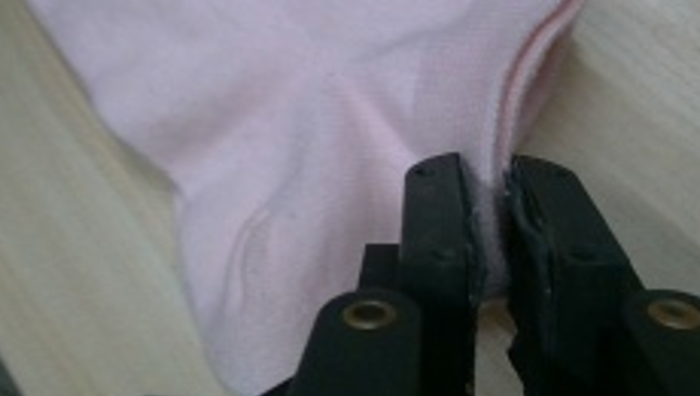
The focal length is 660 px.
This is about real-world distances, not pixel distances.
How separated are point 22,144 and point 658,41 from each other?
0.492 feet

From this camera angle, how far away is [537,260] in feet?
0.25

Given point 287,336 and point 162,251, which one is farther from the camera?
point 162,251

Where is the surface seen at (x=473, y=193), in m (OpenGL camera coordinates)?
(0.018, 0.001, -0.095)

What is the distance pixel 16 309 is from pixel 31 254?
1.3 centimetres

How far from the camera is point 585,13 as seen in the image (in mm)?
127

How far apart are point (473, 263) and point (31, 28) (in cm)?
15.1

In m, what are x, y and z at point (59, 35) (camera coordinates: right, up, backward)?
(-0.068, 0.039, -0.164)

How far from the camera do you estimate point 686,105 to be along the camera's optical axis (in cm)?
11.6

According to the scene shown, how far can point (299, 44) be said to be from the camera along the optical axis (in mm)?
116

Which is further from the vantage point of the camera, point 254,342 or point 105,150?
point 105,150

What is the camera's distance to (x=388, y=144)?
0.343 feet

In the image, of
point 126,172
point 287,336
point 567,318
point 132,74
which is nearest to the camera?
point 567,318

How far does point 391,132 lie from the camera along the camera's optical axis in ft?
0.34

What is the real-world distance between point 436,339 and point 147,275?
93 millimetres

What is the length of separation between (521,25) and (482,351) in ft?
0.19

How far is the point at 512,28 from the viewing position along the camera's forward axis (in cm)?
9.7

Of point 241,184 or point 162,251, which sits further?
point 162,251

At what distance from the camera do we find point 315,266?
0.10m

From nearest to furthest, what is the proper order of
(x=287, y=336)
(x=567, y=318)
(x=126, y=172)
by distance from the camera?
1. (x=567, y=318)
2. (x=287, y=336)
3. (x=126, y=172)

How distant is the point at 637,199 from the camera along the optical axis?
4.56 inches

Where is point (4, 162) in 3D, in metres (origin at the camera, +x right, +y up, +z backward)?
(-0.084, 0.009, -0.174)
